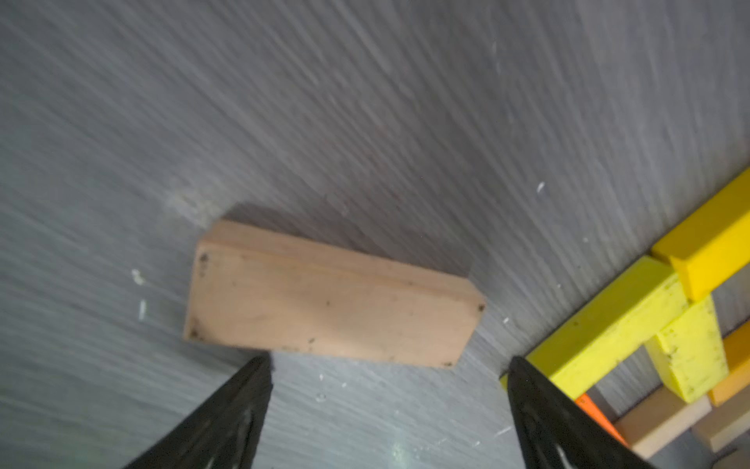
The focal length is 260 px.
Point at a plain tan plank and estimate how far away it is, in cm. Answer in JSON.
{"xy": [282, 292], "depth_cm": 7.3}
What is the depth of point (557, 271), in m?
0.114
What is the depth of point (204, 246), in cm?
6.4
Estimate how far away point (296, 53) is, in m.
0.065
